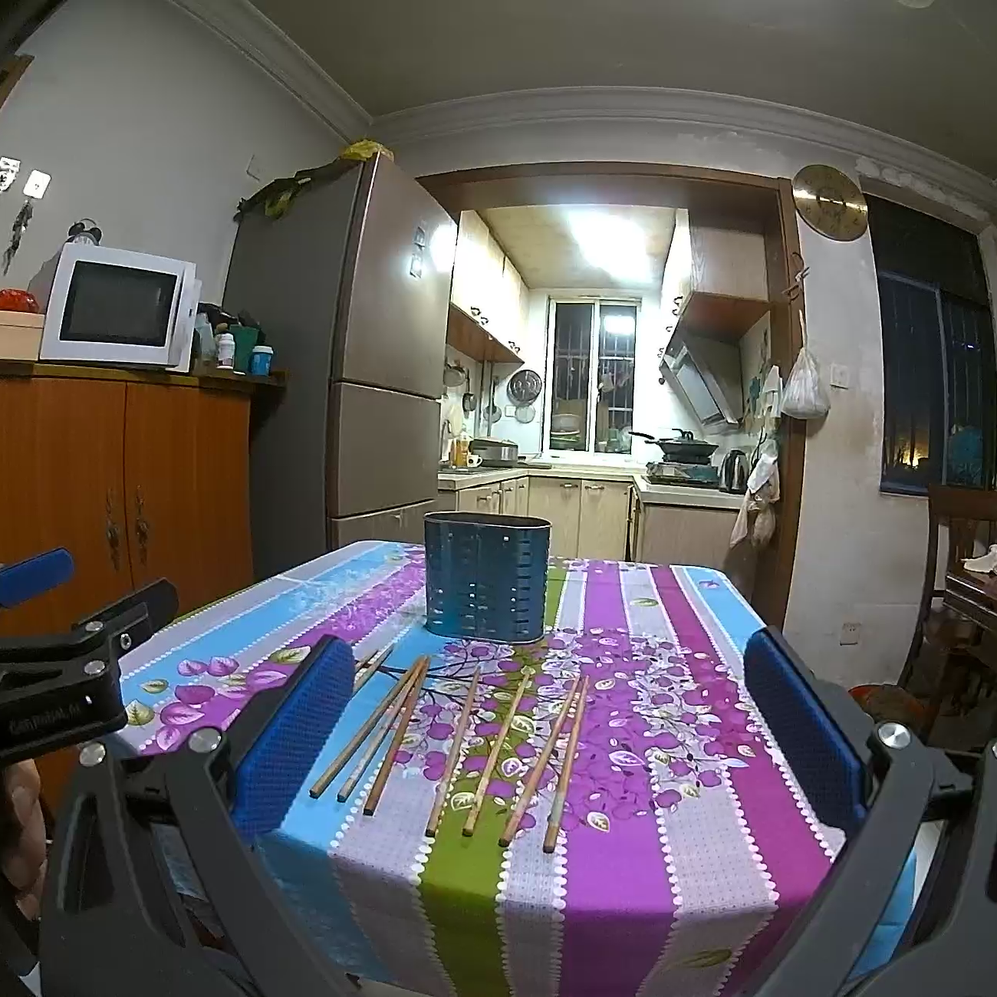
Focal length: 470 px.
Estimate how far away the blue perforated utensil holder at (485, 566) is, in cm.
55.7
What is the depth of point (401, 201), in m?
1.13
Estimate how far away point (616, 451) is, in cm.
392.0
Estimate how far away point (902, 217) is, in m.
1.39
